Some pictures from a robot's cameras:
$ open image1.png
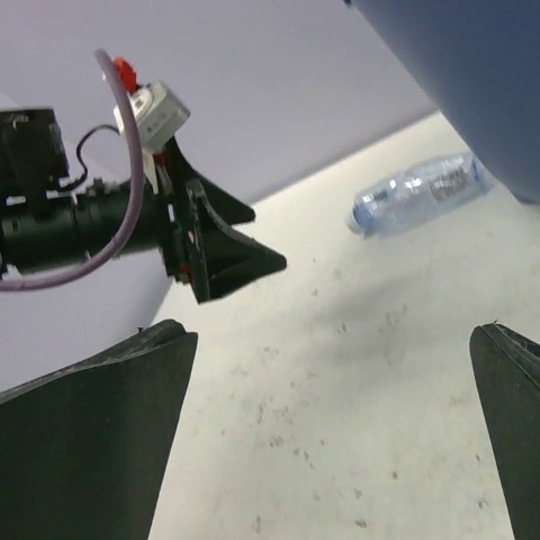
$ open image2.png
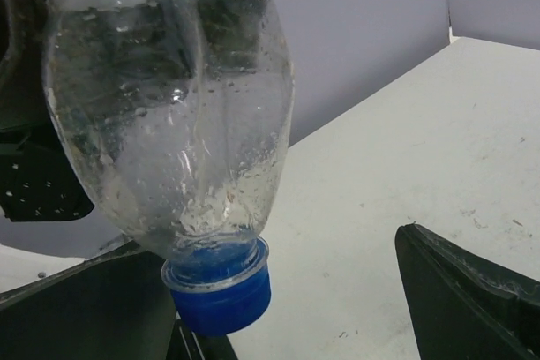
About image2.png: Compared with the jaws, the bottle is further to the left in the image.
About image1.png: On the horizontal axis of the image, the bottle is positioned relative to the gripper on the right.
